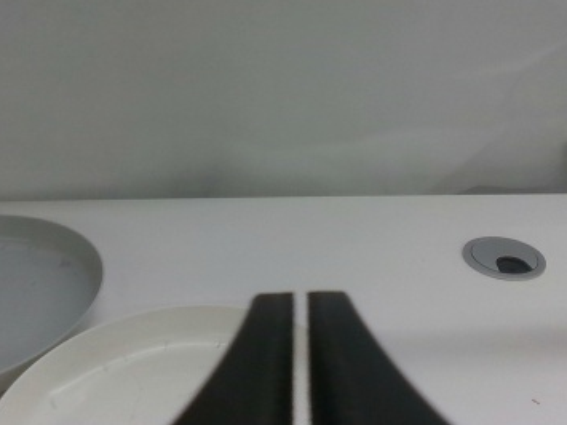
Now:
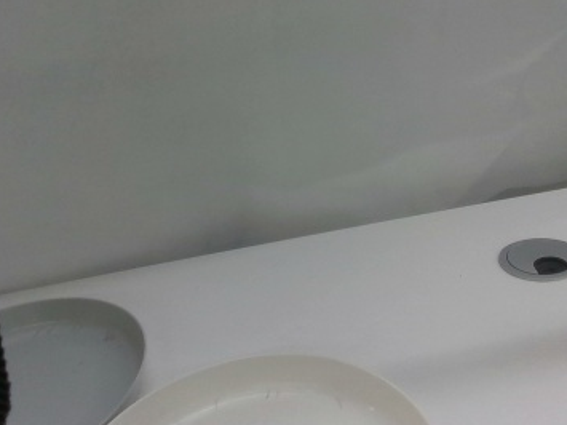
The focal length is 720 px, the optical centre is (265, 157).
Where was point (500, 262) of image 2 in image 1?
[464, 254]
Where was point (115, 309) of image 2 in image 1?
[76, 236]
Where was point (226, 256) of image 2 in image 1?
[194, 203]
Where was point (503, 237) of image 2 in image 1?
[471, 231]
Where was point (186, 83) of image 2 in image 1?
[184, 22]
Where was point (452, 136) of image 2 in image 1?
[438, 124]
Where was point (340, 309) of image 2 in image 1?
[302, 273]
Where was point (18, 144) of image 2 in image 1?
[1, 53]
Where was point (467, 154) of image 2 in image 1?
[448, 144]
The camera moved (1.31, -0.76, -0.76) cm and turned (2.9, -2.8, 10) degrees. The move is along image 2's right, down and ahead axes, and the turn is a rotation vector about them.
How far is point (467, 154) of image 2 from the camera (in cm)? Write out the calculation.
Match in image 1: (448, 144)
Lens distortion: small
Corrected for the turn = (448, 144) rotated by (-2.9, 2.8, -10) degrees = (484, 145)
Parallax in x = 484 - 467 = 17 px
Pixels from centre = 484 - 265 = 219 px
Depth = (focal length × move right - pixels from centre × move ahead) / parallax = (720 × 1.31 - 219 × (-0.76)) / 17 = (943.2 - (-166.44)) / 17 = 1109.64 / 17 = 65.3 cm
